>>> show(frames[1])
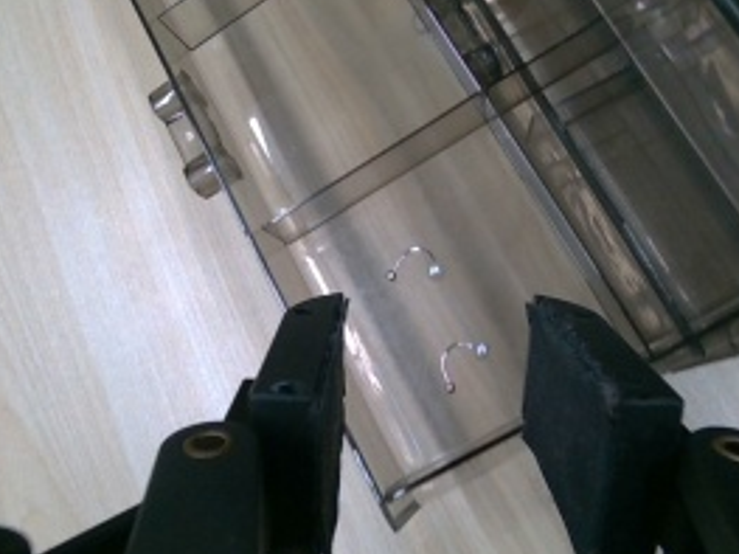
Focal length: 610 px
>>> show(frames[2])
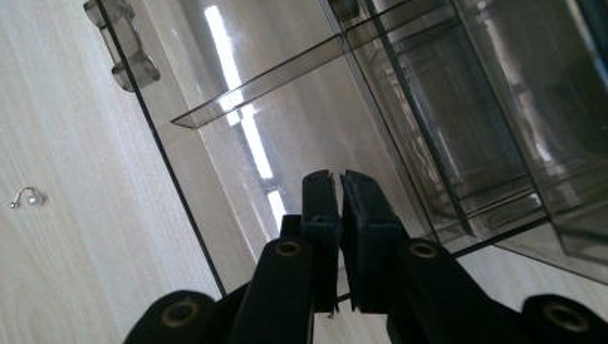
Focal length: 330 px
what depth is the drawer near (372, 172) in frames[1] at 20 cm
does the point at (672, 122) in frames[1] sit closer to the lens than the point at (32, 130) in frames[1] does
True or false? true
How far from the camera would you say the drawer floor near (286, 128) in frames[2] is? 15 cm
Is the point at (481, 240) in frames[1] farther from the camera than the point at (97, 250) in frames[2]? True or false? true
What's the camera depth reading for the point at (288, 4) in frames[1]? 22 cm
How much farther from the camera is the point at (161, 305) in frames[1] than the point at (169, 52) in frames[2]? 5 cm
